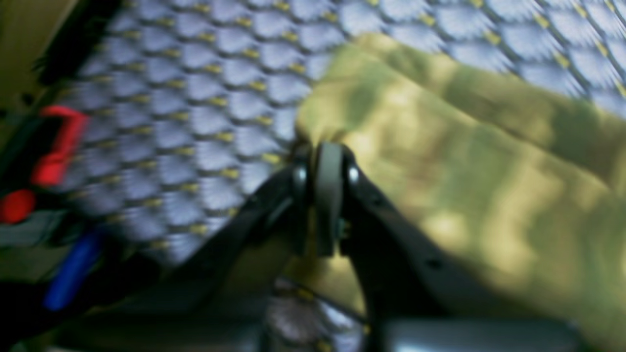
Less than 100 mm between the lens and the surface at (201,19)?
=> no
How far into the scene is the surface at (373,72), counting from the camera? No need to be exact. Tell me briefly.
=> The surface at (373,72) sits about 162 mm away.
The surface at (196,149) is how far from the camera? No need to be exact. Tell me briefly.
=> That's 176 mm.
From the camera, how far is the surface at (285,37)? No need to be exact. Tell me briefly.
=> Approximately 180 mm.
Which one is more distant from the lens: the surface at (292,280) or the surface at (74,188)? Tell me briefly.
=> The surface at (74,188).
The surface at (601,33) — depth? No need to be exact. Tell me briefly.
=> Estimated at 141 mm.
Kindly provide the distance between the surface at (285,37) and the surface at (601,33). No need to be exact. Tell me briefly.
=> I'd say 182 mm.
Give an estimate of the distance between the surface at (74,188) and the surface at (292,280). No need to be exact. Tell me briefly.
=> roughly 174 mm
